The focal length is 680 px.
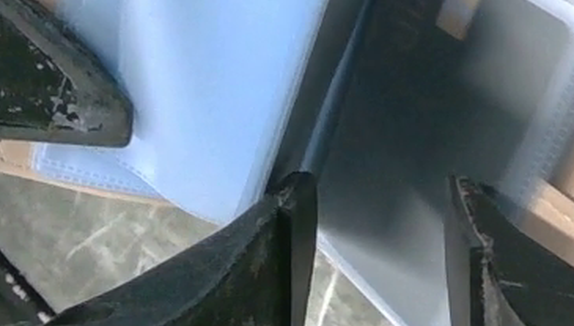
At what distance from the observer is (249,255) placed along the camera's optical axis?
101mm

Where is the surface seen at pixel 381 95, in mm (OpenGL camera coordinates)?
(24, 17, -170)

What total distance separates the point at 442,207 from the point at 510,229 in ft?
0.198

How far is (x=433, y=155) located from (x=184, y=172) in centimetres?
5.9

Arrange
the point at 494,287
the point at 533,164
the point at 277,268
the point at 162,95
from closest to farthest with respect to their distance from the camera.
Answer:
1. the point at 494,287
2. the point at 277,268
3. the point at 533,164
4. the point at 162,95

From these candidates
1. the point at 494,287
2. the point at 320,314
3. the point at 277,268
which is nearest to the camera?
the point at 494,287

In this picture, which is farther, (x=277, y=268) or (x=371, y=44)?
(x=371, y=44)

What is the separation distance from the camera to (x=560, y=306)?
72 mm

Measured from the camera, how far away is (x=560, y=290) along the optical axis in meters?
0.079

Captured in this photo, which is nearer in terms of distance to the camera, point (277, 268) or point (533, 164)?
point (277, 268)

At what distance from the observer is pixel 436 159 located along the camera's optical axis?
6.41 inches

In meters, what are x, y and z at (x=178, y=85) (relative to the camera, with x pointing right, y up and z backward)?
(-0.024, 0.018, -0.161)

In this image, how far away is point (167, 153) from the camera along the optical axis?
17.1cm

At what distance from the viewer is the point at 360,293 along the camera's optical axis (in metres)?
0.198

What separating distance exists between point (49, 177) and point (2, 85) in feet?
0.085

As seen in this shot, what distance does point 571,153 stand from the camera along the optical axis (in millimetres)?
144

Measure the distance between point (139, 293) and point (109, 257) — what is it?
20.1cm

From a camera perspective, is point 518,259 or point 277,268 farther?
point 277,268

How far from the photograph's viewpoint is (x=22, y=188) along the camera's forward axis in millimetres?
317

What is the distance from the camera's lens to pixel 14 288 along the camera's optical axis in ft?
1.115

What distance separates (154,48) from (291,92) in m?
0.035

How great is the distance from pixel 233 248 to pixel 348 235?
0.090 m

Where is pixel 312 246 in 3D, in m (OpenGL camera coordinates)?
(0.006, -0.018, -0.156)
